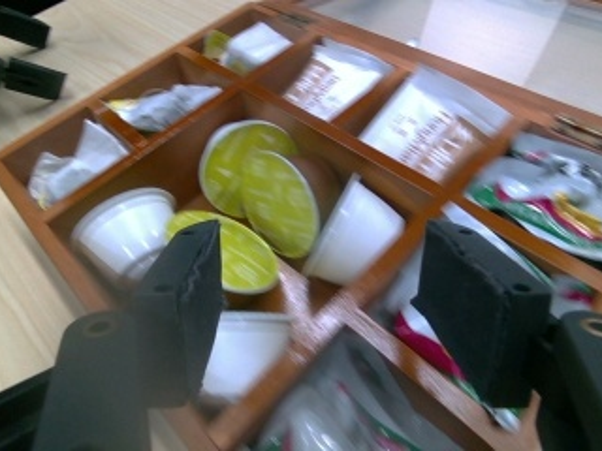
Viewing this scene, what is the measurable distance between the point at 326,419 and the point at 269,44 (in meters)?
0.215

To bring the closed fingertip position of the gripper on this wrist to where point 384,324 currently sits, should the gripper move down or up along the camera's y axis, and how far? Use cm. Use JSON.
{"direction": "down", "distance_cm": 3.1}

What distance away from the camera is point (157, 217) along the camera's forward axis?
0.187m

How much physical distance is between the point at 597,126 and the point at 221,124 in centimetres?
17.9

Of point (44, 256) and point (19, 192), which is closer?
point (19, 192)

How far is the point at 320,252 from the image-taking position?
0.541 feet

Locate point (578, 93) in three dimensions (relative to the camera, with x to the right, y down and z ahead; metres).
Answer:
(0.163, -0.078, 0.245)

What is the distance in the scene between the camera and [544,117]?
0.185 meters

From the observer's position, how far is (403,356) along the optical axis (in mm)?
130

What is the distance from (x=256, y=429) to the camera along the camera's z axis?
12.8cm

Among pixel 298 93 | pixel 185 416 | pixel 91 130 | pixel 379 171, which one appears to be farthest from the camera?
pixel 298 93

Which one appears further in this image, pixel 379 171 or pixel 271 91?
pixel 271 91

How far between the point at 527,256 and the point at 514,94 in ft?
0.292

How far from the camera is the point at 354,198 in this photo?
170 millimetres

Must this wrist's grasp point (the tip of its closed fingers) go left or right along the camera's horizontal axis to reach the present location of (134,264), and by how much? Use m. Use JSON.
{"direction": "left", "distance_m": 0.079}

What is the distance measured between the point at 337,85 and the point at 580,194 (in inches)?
5.14

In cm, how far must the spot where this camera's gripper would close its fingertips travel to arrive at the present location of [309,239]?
7.0

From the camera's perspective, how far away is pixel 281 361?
132mm

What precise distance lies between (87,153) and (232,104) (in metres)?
0.085

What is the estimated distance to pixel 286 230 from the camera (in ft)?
0.630

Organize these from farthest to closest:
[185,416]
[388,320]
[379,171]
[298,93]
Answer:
[298,93]
[379,171]
[388,320]
[185,416]

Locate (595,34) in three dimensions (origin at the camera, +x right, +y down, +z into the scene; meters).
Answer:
(0.194, -0.126, 0.276)

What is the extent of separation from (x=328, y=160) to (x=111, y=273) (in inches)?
4.52

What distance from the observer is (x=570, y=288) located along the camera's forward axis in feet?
0.453

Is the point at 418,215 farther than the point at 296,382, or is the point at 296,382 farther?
the point at 418,215

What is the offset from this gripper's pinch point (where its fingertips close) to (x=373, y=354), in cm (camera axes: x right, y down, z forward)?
(1.9, 3.6, 2.3)

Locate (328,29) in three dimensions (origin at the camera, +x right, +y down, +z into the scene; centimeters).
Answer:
(1.7, -12.1, 25.0)
